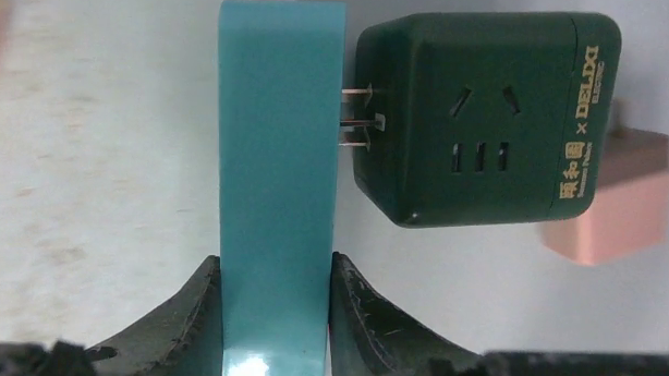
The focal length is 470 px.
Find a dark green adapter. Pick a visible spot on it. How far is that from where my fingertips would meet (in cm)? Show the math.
Where the fingertips would meet: pixel (277, 267), depth ≈ 14.9 cm
Dark green adapter: pixel (491, 82), depth ≈ 12.2 cm
Forward = object depth − fingertip depth = 12.2 − 14.9 = -2.7 cm
Right of the fingertips ≈ 5.6 cm
Down from the fingertips ≈ -5.2 cm
Total distance = √(forward² + right² + down²) = √((-2.7)² + 5.6² + (-5.2)²) = 8.1 cm
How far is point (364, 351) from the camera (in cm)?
7.9
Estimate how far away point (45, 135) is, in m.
0.156
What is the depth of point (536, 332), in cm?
22.0
